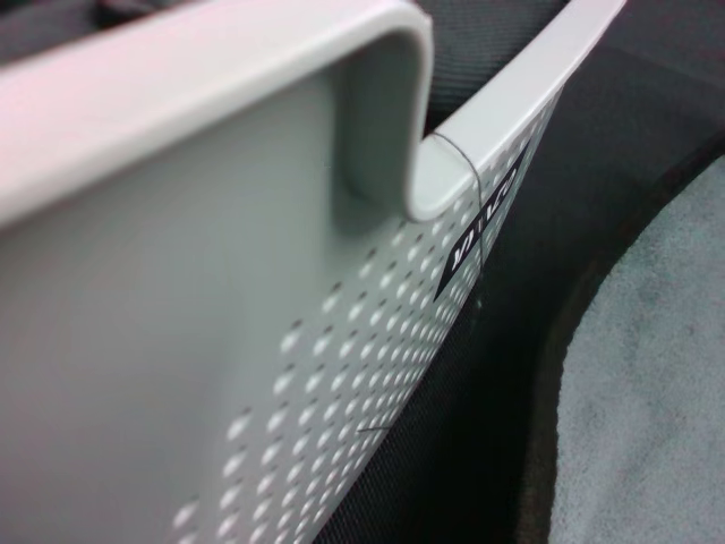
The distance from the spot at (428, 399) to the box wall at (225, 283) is eighteen centimetres.
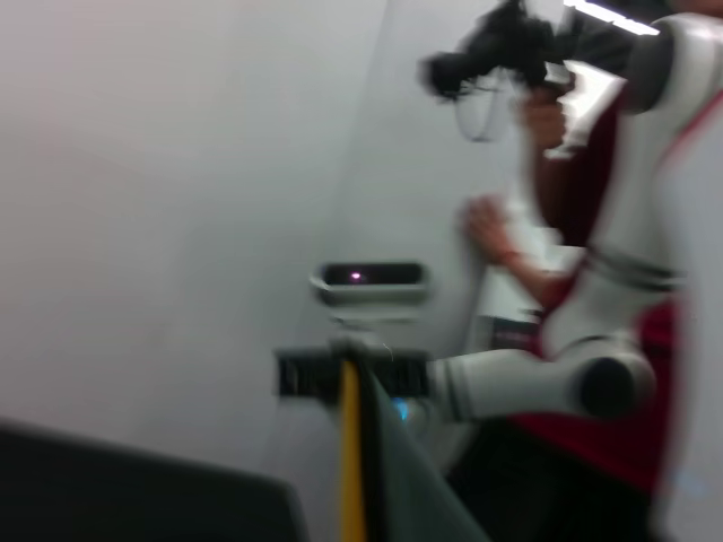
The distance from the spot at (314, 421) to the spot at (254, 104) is forty-three centimetres.
